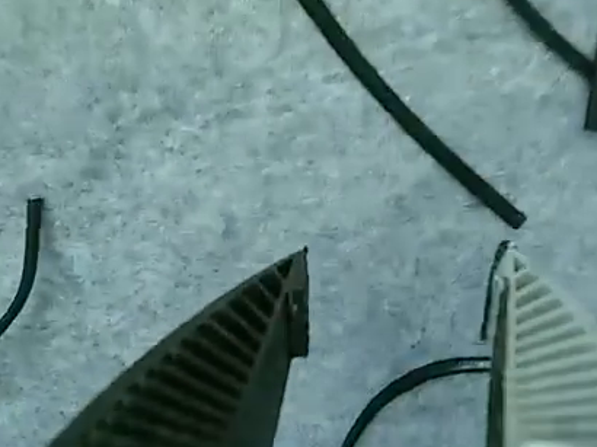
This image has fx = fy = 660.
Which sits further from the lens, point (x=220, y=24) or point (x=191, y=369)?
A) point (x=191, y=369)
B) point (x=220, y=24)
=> B) point (x=220, y=24)
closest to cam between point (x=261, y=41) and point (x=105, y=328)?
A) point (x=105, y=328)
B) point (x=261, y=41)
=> B) point (x=261, y=41)
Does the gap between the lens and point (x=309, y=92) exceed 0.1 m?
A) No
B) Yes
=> B) Yes
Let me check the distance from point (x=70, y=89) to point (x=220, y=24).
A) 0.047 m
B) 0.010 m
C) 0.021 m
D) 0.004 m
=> A) 0.047 m
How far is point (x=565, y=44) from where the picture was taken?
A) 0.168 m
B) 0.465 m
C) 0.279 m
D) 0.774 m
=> A) 0.168 m
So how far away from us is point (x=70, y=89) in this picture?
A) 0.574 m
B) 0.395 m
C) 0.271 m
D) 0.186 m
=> D) 0.186 m
